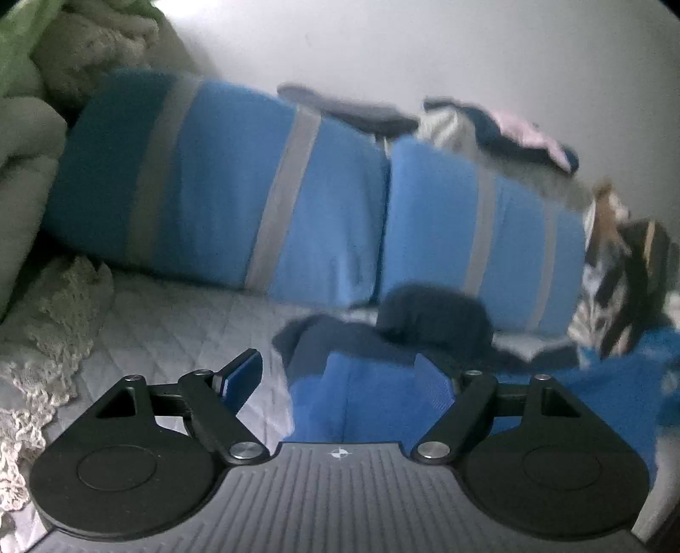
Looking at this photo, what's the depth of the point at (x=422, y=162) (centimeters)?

I'd say 53.5 centimeters.

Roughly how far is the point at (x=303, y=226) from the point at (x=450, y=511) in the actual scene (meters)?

Best guess: 0.452 meters.

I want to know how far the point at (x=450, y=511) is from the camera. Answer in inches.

The camera is 1.6 inches from the point at (x=450, y=511).

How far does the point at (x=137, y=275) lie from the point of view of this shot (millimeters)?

Somewhere near 426 millimeters.

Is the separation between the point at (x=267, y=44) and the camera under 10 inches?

Nope

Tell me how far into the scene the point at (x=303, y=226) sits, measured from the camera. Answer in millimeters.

Its depth is about 470 millimeters.

